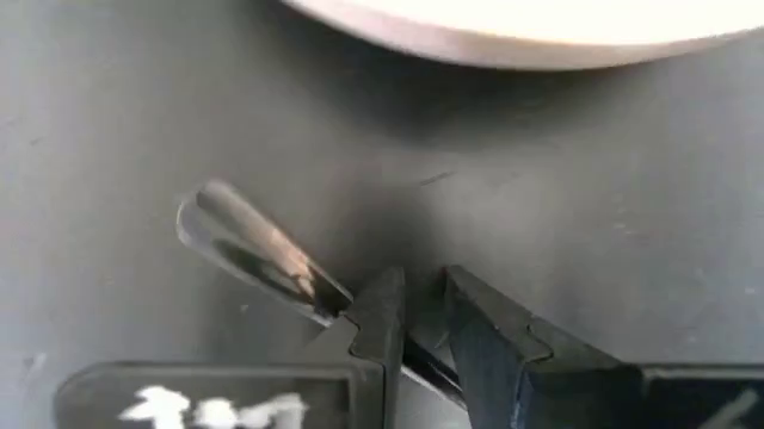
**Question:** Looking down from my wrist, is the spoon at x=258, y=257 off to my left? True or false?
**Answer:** true

